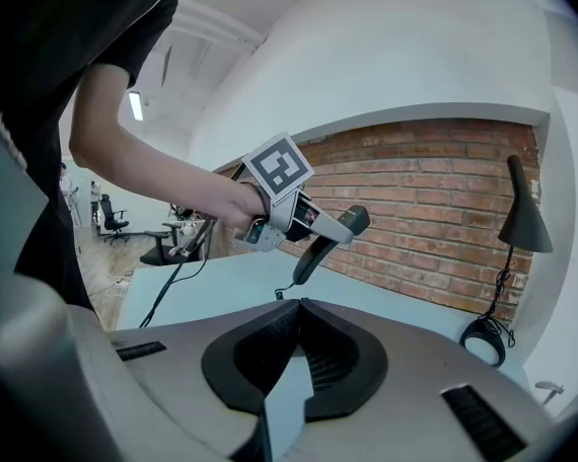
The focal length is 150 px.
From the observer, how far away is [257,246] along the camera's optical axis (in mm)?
217

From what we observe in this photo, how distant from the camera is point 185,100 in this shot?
216.6 cm

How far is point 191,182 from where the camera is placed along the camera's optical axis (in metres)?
0.17

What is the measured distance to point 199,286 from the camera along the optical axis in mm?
521

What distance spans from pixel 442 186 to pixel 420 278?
33.6 centimetres

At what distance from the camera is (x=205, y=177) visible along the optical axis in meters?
0.18

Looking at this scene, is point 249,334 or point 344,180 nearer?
point 249,334

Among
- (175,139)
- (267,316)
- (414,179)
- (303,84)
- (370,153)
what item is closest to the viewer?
(267,316)

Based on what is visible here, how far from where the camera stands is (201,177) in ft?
0.59

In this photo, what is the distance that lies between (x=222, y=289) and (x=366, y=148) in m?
0.80

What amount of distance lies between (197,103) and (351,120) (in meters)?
3.59

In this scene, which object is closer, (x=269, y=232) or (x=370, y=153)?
(x=269, y=232)

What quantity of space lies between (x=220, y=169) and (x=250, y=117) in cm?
82.0

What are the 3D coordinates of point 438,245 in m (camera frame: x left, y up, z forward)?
(-0.509, -0.059, 0.390)

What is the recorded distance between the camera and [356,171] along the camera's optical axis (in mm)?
600

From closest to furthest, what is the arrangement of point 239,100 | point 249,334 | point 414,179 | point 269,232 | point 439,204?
1. point 249,334
2. point 269,232
3. point 439,204
4. point 414,179
5. point 239,100

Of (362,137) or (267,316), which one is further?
(362,137)

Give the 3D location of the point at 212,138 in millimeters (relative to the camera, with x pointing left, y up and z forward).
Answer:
(1058, 1236, 1773)

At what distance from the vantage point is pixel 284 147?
16.5cm

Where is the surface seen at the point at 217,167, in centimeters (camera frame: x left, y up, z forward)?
(80.5, 69.4, 155.8)

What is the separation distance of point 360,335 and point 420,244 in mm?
574

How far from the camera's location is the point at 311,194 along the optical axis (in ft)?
2.61

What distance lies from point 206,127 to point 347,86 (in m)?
2.64
